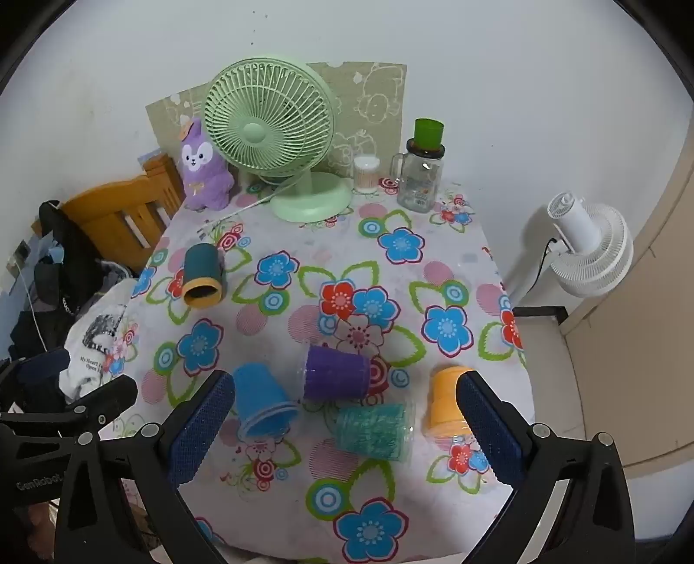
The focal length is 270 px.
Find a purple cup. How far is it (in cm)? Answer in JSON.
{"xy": [333, 375], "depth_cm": 27.6}
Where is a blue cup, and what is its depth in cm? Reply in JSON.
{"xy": [266, 412], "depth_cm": 24.5}
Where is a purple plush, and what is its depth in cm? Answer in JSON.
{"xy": [208, 181], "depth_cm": 48.8}
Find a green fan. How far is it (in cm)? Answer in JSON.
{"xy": [268, 114], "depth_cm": 28.5}
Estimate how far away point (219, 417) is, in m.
0.093
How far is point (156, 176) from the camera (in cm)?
50.3
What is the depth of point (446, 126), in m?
0.475
